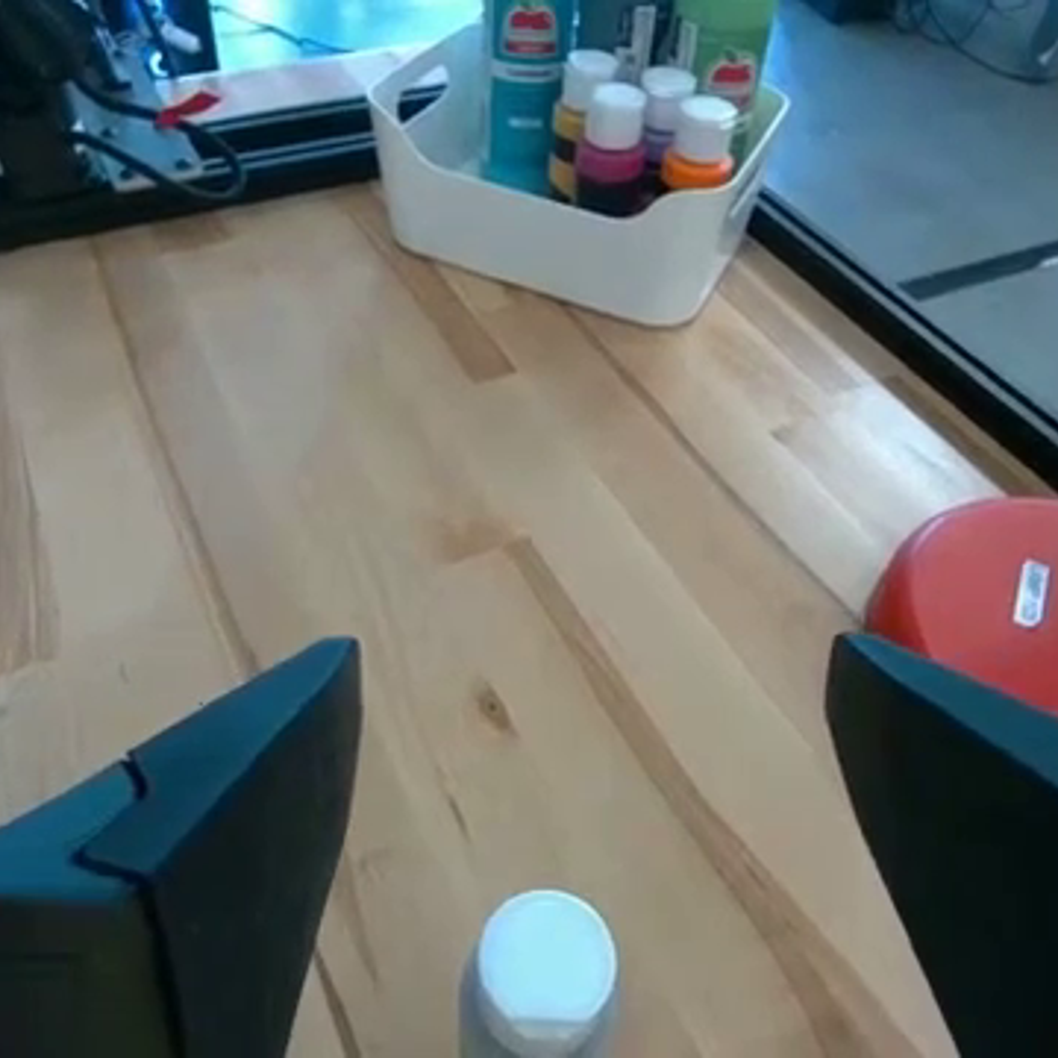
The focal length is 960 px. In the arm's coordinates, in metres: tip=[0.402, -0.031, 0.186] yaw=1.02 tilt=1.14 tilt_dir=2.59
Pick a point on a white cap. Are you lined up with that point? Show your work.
White cap: at (548, 950)
Spot straight below the gripper: (586, 987)
Gap right in the picture ~ -0.007 m
Gap up in the picture ~ 0.006 m
Picture right, in the arm's axes = (cos(yaw), sin(yaw)) = (cos(1.02), sin(1.02)) = (0.523, 0.852)
Picture up, in the arm's axes = (-sin(yaw), cos(yaw)) = (-0.852, 0.523)
Move = gap right * picture right + gap up * picture up = -0.007 * (0.523, 0.852) + 0.006 * (-0.852, 0.523) = (-0.009, -0.003) m
Goal = tip + move = (0.402, -0.031) + (-0.009, -0.003) = (0.393, -0.034) m
Length of the move = sqrt((-0.009)**2 + (-0.003)**2) = 0.009 m
Lined up (within 0.02 m)? 0.009 < 0.02, so yes
